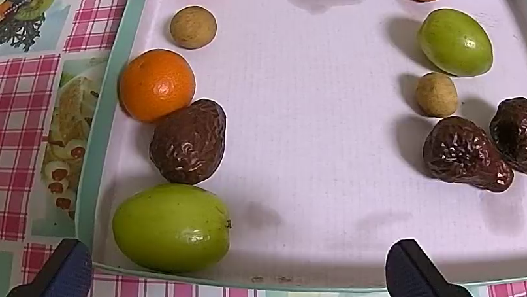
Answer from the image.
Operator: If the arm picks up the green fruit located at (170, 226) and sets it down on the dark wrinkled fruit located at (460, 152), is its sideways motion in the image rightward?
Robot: yes
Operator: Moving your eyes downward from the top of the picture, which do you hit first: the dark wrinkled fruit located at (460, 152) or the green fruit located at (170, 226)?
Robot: the dark wrinkled fruit
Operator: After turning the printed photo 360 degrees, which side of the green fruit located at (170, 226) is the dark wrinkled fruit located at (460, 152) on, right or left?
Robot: right
